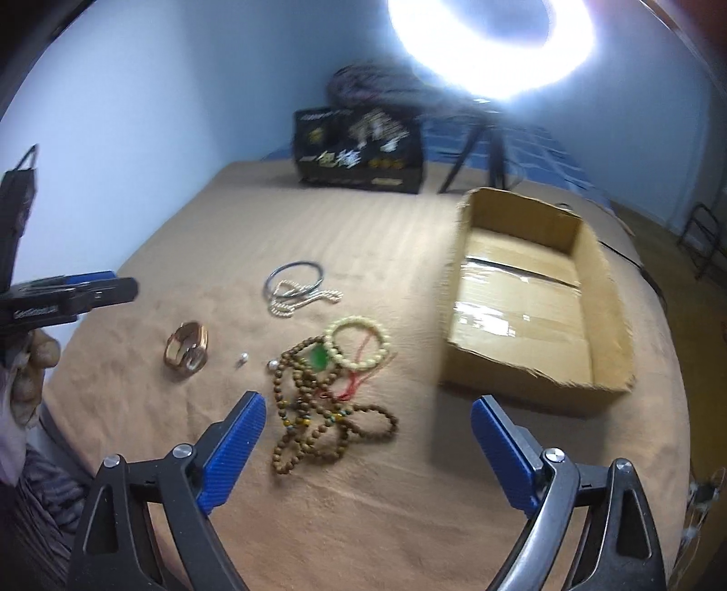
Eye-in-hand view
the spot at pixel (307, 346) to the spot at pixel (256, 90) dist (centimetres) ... 83.8
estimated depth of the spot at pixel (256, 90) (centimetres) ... 59.4
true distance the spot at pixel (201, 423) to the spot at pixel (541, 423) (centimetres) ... 30.5
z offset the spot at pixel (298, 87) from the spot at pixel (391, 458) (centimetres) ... 55.9
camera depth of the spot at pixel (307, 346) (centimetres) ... 25.7
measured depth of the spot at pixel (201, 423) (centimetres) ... 21.7
